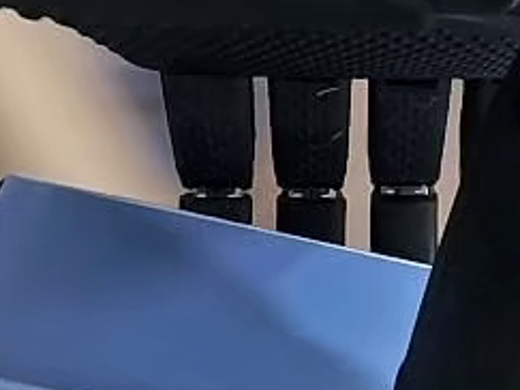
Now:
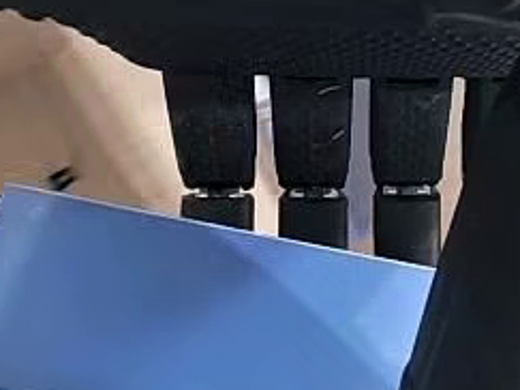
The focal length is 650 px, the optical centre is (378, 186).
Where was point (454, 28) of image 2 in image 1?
on the gripper
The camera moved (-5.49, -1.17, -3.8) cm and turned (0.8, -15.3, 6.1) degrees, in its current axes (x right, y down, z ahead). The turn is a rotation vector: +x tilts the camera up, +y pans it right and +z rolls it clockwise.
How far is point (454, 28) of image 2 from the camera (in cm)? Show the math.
In image 1: it moves with the camera, so can't triangulate
Depth by eye ≈ 9.1 cm
